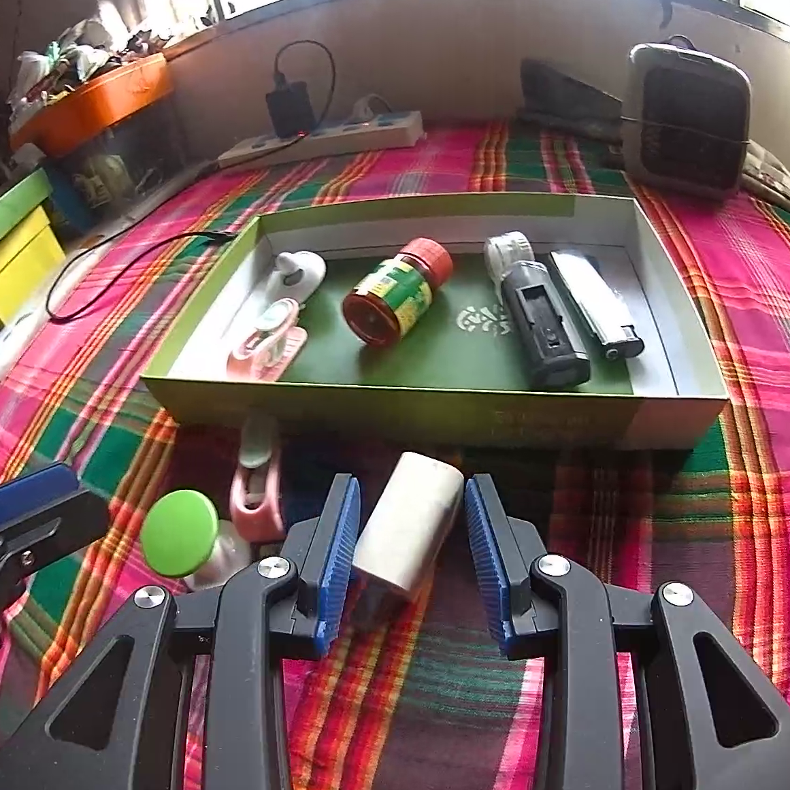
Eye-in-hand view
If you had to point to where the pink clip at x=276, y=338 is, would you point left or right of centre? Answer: left
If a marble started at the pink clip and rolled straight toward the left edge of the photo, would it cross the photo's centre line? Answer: no
